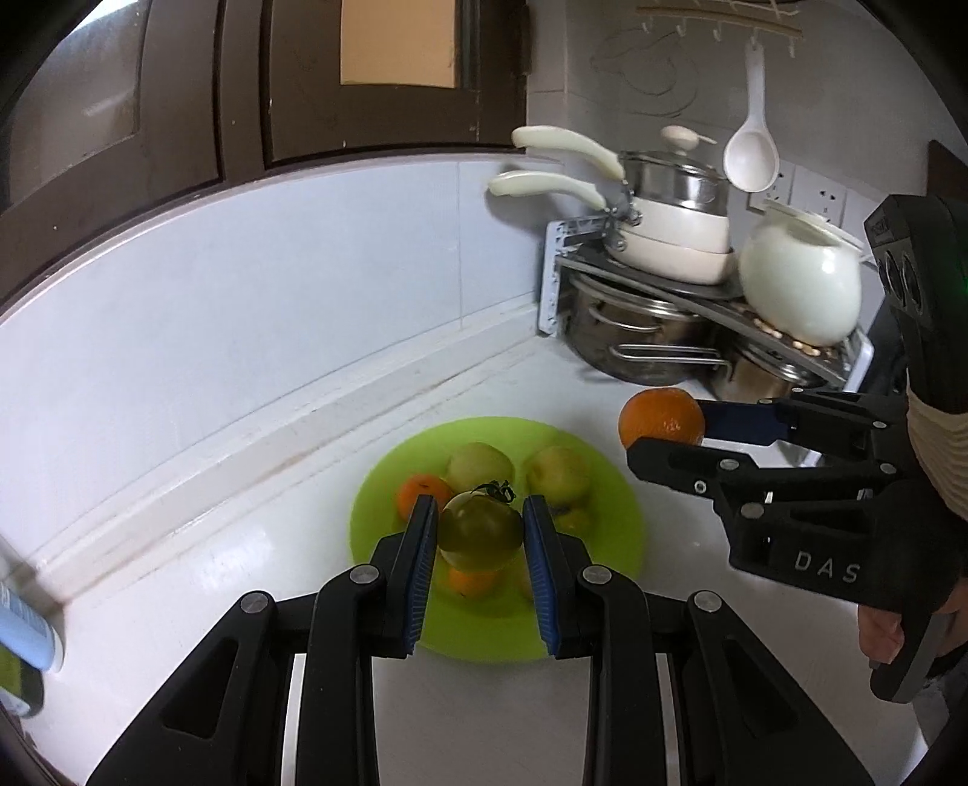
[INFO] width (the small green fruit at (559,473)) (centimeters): 4.9
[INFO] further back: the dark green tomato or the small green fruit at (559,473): small green fruit
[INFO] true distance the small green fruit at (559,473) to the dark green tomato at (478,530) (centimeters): 16.5
